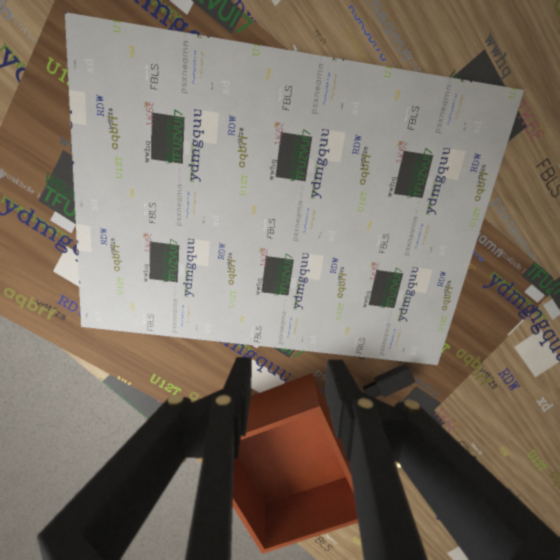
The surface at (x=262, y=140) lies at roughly 204 millimeters from the camera.
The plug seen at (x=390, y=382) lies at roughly 249 millimeters from the camera.
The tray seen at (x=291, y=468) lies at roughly 279 millimeters from the camera.
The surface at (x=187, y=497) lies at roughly 1200 millimeters from the camera.
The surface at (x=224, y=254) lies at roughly 225 millimeters from the camera.
